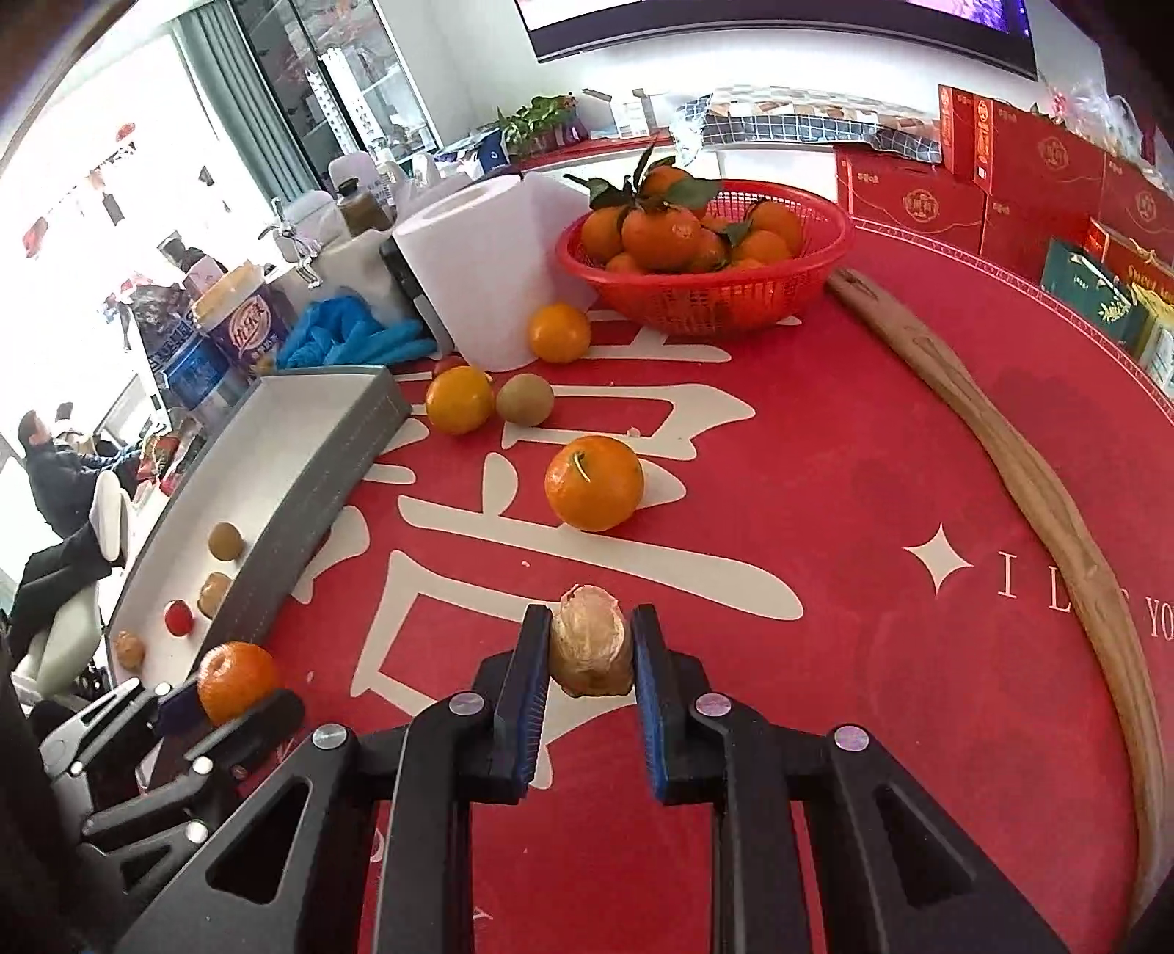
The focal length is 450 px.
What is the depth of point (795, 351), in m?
0.20
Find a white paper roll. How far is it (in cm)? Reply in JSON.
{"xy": [485, 272], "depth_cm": 21.2}
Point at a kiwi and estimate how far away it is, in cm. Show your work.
Position in the image: (523, 398)
Edge pixels: (500, 387), (551, 413)
Size in pixels = √((551 − 500)² + (413 − 387)²) = 57 px
Actual size ≈ 2.7 cm
Depth = focal length × actual size ÷ size in pixels = 450 × 2.7 ÷ 57 = 21.3 cm
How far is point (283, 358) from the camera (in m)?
0.32
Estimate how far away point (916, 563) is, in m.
0.13
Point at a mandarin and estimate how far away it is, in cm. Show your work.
Position in the image: (593, 483)
Edge pixels: (548, 464), (640, 501)
Size in pixels = √((640 − 548)² + (501 − 464)²) = 99 px
Actual size ≈ 3.6 cm
Depth = focal length × actual size ÷ size in pixels = 450 × 3.6 ÷ 99 = 16.4 cm
